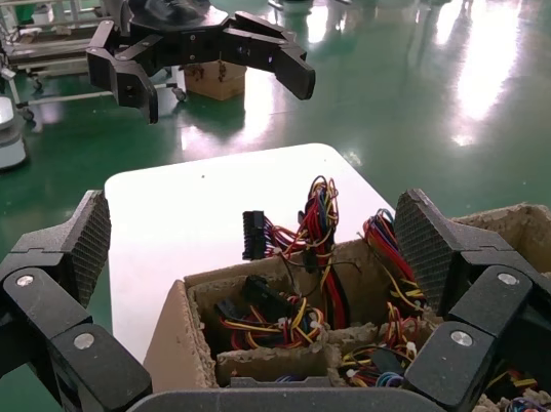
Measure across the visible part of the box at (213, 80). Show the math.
True span ~ 43.2 cm
Edges: (185, 80), (244, 80)
Apparent span = 244 - 185 = 59 px
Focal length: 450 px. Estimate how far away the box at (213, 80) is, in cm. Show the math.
Depth = focal length * true span / apparent span = 450 * 43.2 / 59 = 329.5 cm
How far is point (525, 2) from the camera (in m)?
4.958
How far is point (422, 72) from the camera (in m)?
3.381
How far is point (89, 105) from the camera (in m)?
3.202
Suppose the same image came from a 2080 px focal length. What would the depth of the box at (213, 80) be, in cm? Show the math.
Depth = focal length * true span / apparent span = 2080 * 43.2 / 59 = 1523.0 cm
